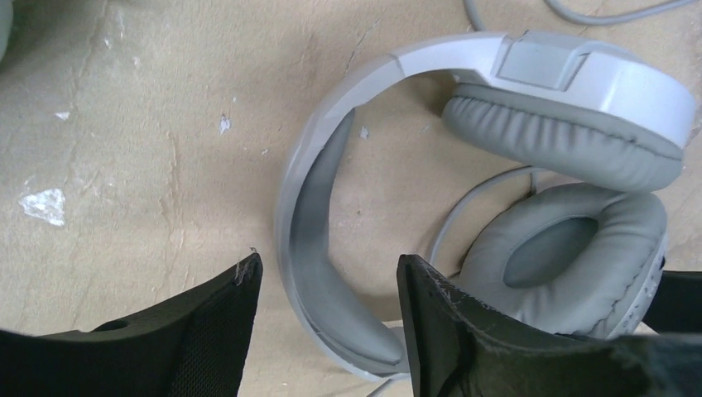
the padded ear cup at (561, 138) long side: 98 millimeters.
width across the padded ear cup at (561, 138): 25 millimeters.
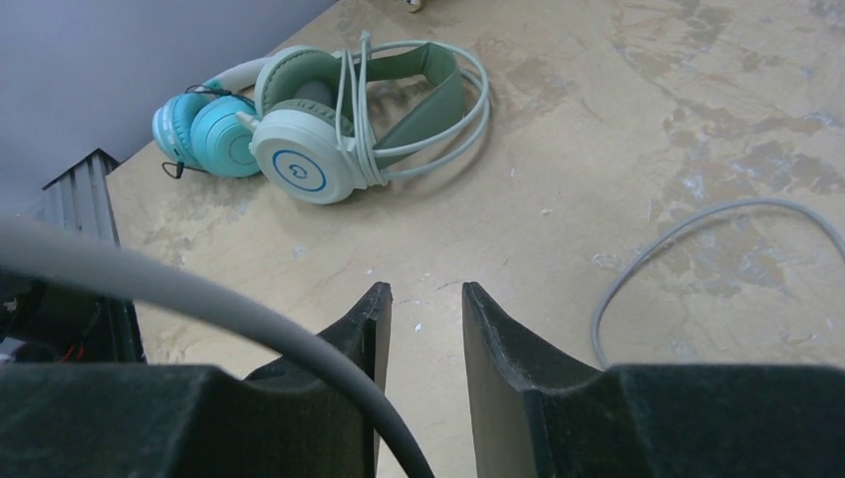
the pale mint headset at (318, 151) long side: 247 millimeters.
